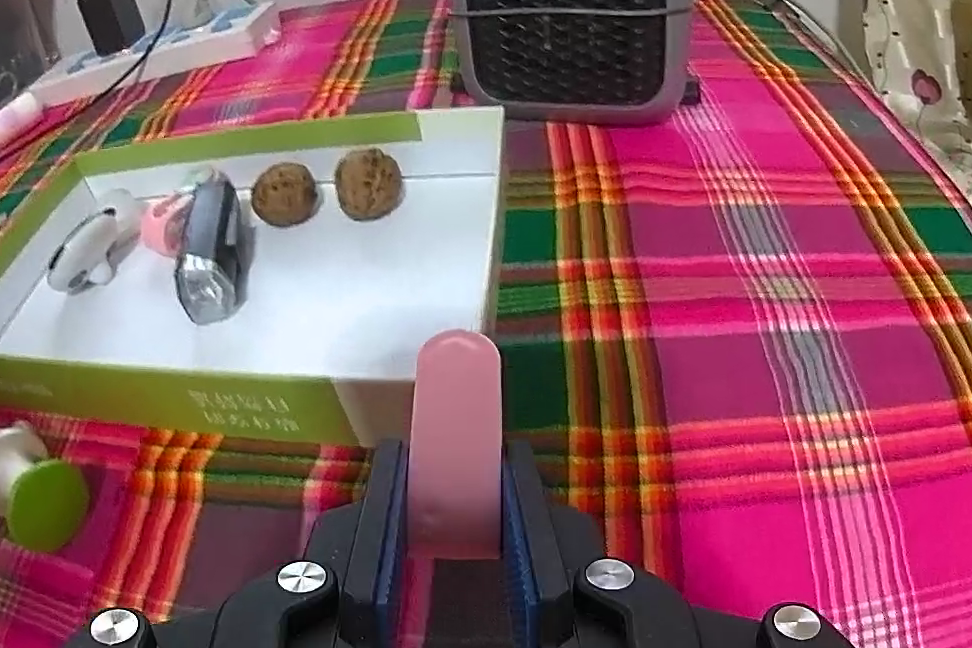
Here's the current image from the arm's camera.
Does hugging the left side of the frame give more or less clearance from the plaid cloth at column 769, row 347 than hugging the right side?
more
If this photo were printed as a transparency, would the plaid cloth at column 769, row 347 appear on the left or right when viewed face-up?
right
